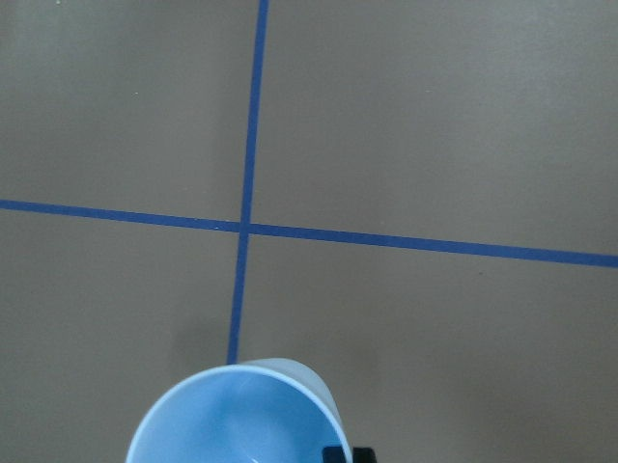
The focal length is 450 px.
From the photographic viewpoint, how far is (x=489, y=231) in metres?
0.39

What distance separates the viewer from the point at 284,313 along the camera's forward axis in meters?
0.42

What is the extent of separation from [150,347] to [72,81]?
298mm

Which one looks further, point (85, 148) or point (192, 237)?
point (85, 148)

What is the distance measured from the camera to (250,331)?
42.4 cm

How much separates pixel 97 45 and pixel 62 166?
13.5cm

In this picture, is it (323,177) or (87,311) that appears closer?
(323,177)

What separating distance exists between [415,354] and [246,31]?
0.35 metres

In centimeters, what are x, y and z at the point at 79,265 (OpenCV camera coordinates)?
(-24.0, 3.8, 46.6)

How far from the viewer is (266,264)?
0.42 m

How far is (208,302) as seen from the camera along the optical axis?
0.43 metres

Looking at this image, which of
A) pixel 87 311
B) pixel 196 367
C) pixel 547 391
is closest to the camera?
pixel 547 391

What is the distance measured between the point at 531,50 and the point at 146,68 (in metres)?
0.37

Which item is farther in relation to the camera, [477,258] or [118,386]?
[118,386]

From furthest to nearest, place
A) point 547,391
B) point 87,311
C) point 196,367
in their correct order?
point 87,311 > point 196,367 > point 547,391

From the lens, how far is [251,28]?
0.44 meters

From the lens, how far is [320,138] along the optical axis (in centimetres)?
42.1

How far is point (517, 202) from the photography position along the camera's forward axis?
0.38 m

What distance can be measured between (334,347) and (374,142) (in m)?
0.19

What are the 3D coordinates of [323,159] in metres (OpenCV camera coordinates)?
(0.014, -0.066, 0.418)

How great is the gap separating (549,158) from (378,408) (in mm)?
263

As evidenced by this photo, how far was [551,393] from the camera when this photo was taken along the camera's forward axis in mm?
368

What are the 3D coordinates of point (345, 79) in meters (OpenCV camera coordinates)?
(0.034, -0.141, 0.419)
